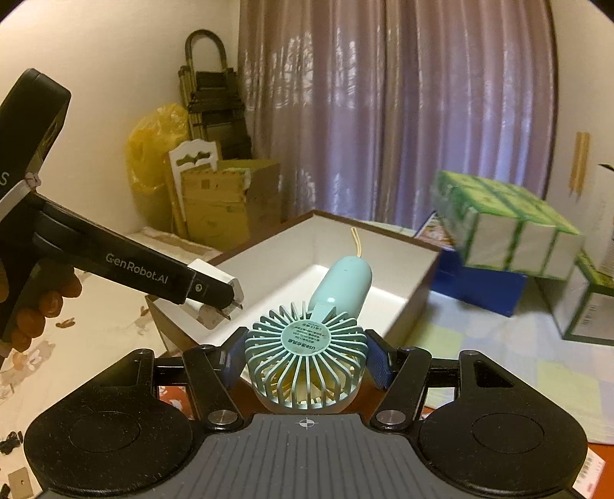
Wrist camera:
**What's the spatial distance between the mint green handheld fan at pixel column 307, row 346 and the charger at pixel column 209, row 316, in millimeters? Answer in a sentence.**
Going straight from the mint green handheld fan at pixel column 307, row 346 to the charger at pixel column 209, row 316 covers 102 mm.

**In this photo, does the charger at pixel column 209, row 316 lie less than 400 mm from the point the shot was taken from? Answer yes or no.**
yes

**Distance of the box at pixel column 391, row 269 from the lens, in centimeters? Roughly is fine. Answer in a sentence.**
From the lens, the box at pixel column 391, row 269 is about 48 cm away.

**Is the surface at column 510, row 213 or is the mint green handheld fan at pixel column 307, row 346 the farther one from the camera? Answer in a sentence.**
Looking at the surface at column 510, row 213 and the mint green handheld fan at pixel column 307, row 346, the one further back is the surface at column 510, row 213.

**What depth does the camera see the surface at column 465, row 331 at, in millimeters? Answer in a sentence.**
The surface at column 465, row 331 is at a depth of 409 mm.

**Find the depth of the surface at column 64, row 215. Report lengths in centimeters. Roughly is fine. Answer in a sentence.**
From the lens, the surface at column 64, row 215 is about 9 cm away.

